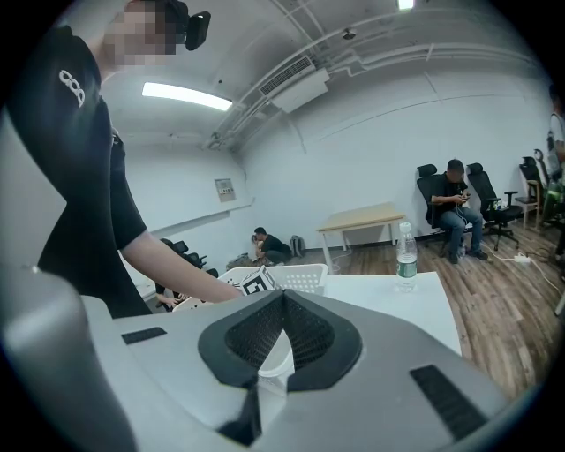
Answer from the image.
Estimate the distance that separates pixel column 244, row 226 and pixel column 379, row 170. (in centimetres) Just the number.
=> 307.9
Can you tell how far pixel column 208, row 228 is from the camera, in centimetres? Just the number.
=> 262.9
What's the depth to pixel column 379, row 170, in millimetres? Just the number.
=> 1802
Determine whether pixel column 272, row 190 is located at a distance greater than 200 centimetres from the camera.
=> Yep.
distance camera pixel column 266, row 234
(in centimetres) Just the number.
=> 267.6
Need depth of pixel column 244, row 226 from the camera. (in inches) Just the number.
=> 130.8
